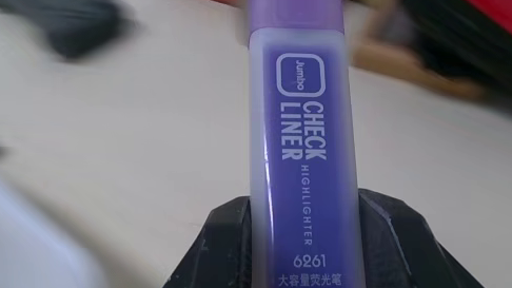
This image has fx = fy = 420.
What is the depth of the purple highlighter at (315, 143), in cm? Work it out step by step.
Real size ≈ 2.3 cm
Edge pixels: (252, 146), (353, 142)
Size in pixels = √((353 - 252)² + (146 - 142)²) = 101 px
Distance from the camera = focal length × real size / size in pixels = 420 × 2.3 / 101 = 9.6 cm
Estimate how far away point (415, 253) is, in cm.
6.9
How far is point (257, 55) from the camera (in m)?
0.101
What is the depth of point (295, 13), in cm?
10.4
